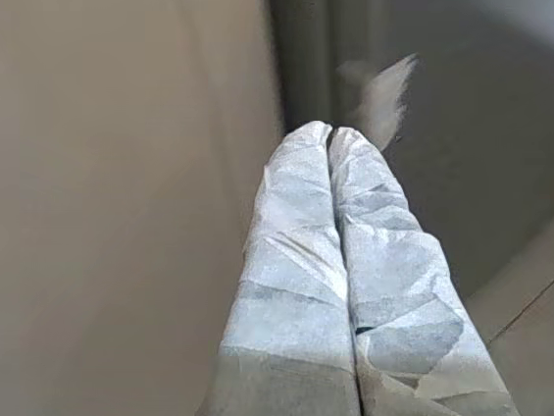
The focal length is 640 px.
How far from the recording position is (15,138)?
0.427 metres

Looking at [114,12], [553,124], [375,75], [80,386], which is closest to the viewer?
[114,12]

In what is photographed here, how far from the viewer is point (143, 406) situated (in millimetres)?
786

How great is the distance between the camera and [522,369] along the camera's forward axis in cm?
109.6

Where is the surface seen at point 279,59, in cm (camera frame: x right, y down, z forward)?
(0.2, -13.9, 59.4)

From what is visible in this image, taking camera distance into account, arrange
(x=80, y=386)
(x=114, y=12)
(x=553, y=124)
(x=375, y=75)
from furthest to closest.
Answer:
(x=553, y=124), (x=80, y=386), (x=375, y=75), (x=114, y=12)

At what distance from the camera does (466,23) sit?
1.792ft

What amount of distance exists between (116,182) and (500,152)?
494mm

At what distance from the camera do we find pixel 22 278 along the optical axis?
51.5cm

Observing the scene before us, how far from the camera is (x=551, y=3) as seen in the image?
0.628m

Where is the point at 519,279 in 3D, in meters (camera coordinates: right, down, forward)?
(0.440, 0.127, 1.186)

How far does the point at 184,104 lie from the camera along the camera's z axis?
20.03 inches

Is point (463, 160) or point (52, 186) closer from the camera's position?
point (52, 186)

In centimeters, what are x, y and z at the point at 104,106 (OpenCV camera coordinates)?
(-12.4, -7.4, 45.8)

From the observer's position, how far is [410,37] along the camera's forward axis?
0.503 metres

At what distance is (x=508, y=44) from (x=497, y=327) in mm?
652

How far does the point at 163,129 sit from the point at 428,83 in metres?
0.235

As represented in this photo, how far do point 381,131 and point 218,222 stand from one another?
18.7 cm

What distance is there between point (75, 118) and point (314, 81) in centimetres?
22.4

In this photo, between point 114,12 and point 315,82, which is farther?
point 315,82

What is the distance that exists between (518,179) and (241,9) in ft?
1.888

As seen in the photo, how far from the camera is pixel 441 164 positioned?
2.288 ft

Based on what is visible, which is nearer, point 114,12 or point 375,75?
point 114,12
